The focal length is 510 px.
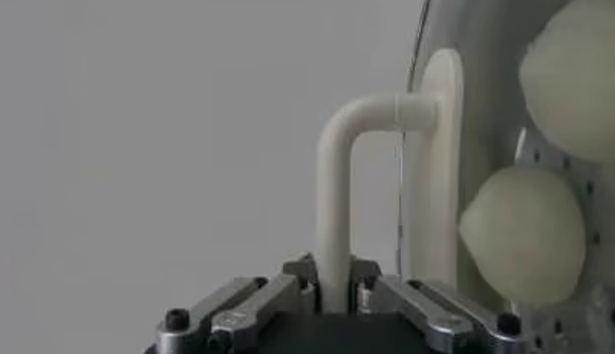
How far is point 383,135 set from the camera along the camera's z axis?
0.53 meters

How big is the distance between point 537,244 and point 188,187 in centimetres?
34.6

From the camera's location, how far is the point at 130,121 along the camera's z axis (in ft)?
1.64

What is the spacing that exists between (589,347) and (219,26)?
41.0cm

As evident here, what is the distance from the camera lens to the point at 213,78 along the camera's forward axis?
0.50 m

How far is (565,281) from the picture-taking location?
0.856 ft

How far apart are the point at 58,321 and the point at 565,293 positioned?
461 millimetres

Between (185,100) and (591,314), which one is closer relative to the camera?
(591,314)

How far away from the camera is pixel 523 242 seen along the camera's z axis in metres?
0.27

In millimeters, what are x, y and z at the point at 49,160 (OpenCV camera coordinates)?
(-255, -17, 497)

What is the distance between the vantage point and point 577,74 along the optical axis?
0.680 feet

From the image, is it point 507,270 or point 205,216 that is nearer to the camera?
point 507,270

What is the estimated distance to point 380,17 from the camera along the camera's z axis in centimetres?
51.4

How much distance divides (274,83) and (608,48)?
1.151 ft

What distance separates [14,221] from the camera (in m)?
0.50

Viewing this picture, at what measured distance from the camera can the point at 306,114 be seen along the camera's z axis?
51.6cm

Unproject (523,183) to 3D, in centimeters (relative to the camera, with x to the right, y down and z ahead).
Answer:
(12.1, 0.3, 28.1)

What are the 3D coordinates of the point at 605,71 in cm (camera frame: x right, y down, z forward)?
(12.1, -4.3, 20.0)

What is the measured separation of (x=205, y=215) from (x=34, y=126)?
7.46 inches

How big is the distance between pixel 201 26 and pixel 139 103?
0.10 metres
